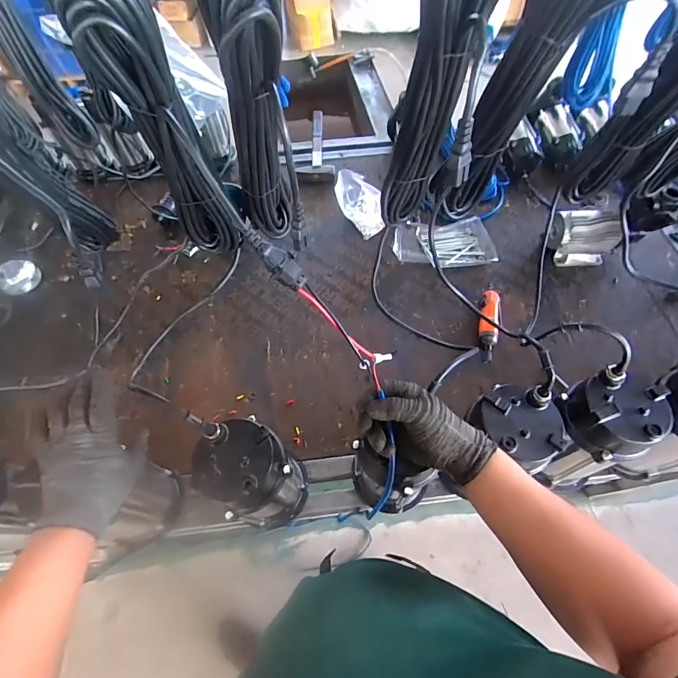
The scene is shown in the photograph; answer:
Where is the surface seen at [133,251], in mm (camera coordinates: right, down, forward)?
(-565, -241, 1035)

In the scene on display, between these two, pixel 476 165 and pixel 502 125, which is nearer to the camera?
pixel 502 125

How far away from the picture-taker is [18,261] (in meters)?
0.957

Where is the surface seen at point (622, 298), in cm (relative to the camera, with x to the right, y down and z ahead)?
(68.4, -9.7, 90.9)

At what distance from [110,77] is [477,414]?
1.851 ft

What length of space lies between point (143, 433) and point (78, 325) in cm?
57.2

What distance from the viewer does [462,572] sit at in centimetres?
131.8

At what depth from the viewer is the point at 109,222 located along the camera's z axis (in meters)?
0.575

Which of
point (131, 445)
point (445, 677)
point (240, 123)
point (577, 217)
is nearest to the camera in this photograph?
point (445, 677)

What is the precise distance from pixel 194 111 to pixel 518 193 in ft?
3.161

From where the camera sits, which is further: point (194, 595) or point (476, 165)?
point (194, 595)

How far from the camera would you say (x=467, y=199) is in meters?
0.580

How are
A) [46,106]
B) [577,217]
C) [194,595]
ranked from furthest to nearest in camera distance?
[194,595], [577,217], [46,106]

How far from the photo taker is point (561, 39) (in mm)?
357

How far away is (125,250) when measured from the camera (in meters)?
1.029

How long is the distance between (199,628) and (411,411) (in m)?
1.546

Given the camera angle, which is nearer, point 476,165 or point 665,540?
point 476,165

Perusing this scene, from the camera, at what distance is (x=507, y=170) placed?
3.637 ft

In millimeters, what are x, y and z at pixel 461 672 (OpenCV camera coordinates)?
(87, 237, 267)

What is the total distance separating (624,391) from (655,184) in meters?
0.331

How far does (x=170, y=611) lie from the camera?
4.701 ft

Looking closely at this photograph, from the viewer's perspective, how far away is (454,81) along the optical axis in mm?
401

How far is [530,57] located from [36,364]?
108.9 centimetres
